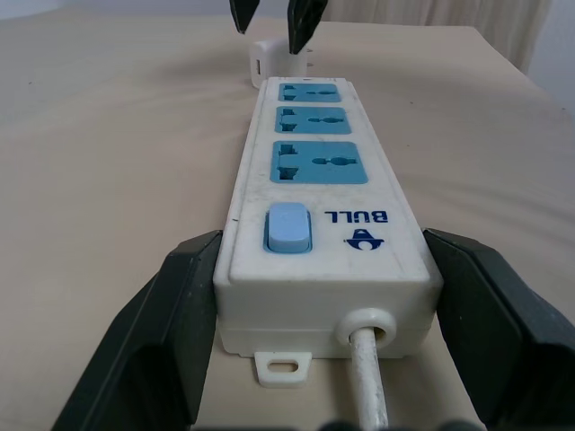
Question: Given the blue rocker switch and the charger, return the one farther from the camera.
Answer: the charger

